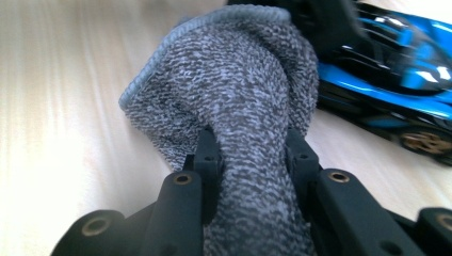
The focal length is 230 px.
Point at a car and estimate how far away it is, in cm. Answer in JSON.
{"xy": [385, 74], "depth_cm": 10.7}
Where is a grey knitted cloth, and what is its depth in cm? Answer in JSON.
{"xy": [226, 77], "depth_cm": 8.3}
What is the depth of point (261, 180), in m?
0.07
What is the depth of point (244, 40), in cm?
8.6
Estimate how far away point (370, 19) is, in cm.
11.8
